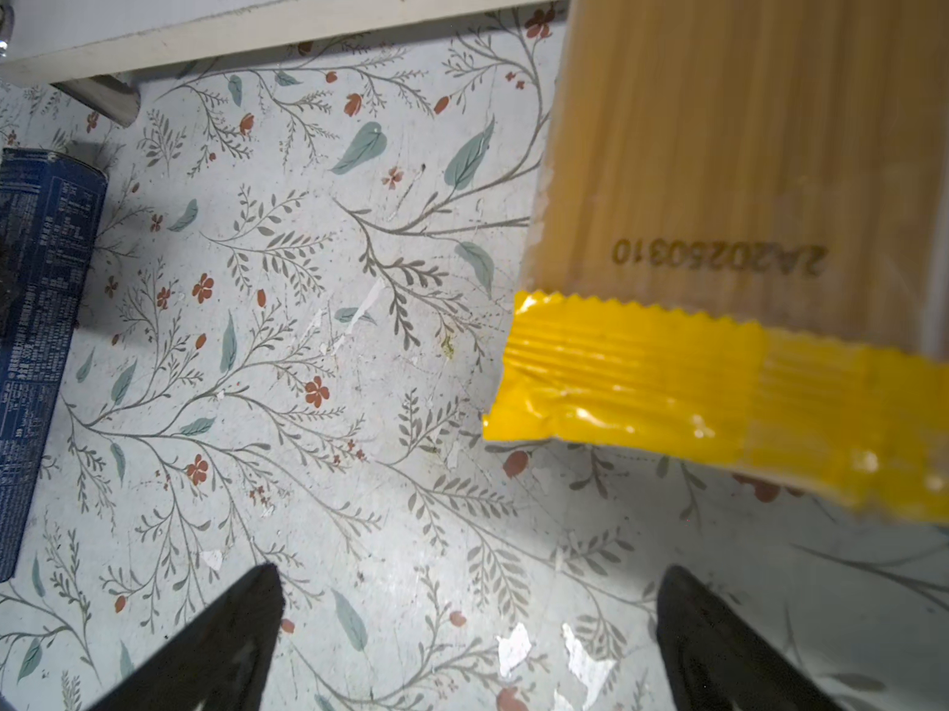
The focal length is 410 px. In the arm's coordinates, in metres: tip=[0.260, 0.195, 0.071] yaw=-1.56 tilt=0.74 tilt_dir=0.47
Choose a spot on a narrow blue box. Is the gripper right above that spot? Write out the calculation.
Narrow blue box: at (49, 191)
Going straight down, the gripper lands at: (537, 538)
Error right in the picture ≈ -0.304 m
Error up in the picture ≈ 0.177 m
Picture right, in the arm's axes = (cos(yaw), sin(yaw)) = (cos(-1.56), sin(-1.56)) = (0.011, -1.000)
Picture up, in the arm's axes = (-sin(yaw), cos(yaw)) = (1.000, 0.011)
Move = error right × picture right + error up × picture up = -0.304 × (0.011, -1.000) + 0.177 × (1.000, 0.011) = (0.174, 0.306) m
New position = tip + move = (0.260, 0.195) + (0.174, 0.306) = (0.434, 0.501) m
Distance to move = √(0.174² + 0.306²) = 0.352 m
Lined up (within 0.02 m)? 0.352 ≥ 0.02, so no
